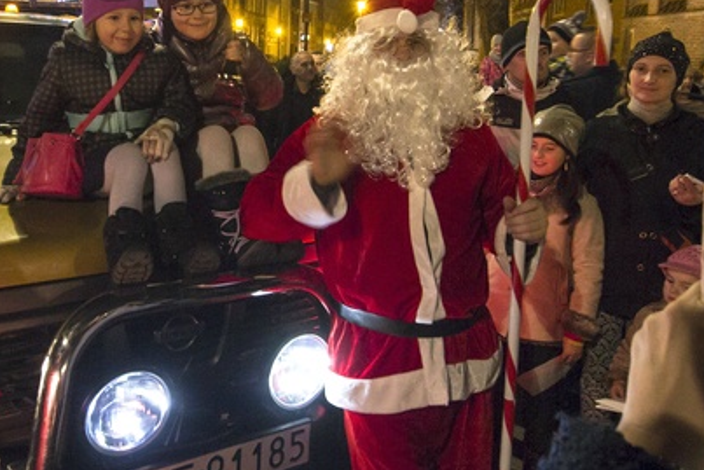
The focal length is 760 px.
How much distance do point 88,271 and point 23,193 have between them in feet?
1.59

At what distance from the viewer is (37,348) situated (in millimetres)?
2196

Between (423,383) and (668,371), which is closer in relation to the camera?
(668,371)

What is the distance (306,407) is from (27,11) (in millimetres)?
2729

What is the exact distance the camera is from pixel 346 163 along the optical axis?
223 centimetres

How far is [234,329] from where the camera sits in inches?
101

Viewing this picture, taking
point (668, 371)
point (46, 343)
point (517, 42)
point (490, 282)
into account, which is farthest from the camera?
point (517, 42)

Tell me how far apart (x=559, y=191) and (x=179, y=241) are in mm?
1542

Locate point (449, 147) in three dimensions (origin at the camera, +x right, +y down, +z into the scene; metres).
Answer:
(0.29, -0.28, 2.38)

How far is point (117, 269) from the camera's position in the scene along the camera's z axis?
7.58 ft

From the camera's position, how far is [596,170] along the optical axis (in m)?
3.42

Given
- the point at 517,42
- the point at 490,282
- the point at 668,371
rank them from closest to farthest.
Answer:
the point at 668,371
the point at 490,282
the point at 517,42

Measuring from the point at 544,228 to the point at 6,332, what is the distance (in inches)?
63.2

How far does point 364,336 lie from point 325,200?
17.0 inches

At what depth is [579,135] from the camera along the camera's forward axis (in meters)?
3.37

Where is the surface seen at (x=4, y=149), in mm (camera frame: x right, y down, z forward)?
(-1534, -375, 3132)

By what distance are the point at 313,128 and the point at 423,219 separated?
1.41 feet

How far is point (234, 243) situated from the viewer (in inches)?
106

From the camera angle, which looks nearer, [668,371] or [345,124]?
[668,371]

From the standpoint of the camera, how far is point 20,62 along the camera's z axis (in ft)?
11.7

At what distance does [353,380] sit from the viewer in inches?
91.4

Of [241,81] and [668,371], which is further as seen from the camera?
[241,81]

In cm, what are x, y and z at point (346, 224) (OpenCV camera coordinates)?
(-3, -4, 237)
